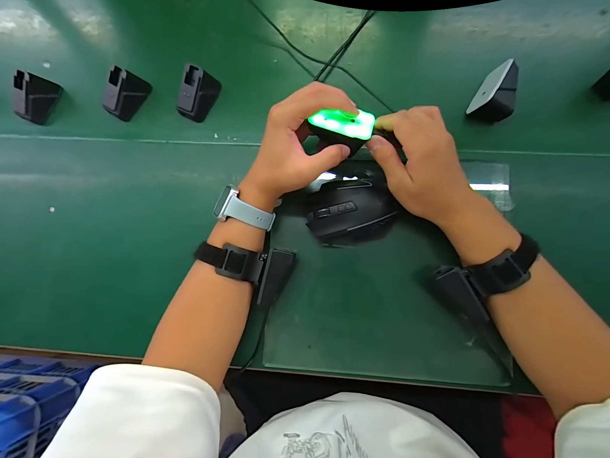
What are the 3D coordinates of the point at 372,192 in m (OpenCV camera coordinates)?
(0.079, -0.043, 0.328)

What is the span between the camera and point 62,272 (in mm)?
377

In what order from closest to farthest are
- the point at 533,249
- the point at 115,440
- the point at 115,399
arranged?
the point at 115,440 → the point at 115,399 → the point at 533,249

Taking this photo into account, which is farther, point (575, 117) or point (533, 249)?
point (575, 117)

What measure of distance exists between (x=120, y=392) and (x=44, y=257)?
0.263 m

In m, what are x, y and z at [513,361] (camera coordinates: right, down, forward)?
(0.239, 0.152, 0.319)

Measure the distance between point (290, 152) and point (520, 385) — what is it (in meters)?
0.369

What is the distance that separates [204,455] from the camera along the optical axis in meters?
0.221

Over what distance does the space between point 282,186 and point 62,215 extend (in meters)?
0.334

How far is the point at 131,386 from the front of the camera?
0.245 metres

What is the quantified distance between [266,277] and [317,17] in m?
0.392

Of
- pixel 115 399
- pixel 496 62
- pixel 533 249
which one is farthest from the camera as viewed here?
pixel 496 62

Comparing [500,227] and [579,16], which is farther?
[579,16]

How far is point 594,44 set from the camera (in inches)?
14.61

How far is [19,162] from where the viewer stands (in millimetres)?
407

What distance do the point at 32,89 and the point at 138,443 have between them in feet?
1.598

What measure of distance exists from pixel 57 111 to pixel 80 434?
460 millimetres

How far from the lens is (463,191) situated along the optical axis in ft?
0.999

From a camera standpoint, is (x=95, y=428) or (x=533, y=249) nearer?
(x=95, y=428)

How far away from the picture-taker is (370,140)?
298mm

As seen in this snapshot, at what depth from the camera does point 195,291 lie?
0.302 metres

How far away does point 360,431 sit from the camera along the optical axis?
12.44 inches

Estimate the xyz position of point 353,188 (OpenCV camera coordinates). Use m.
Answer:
(0.058, -0.048, 0.335)
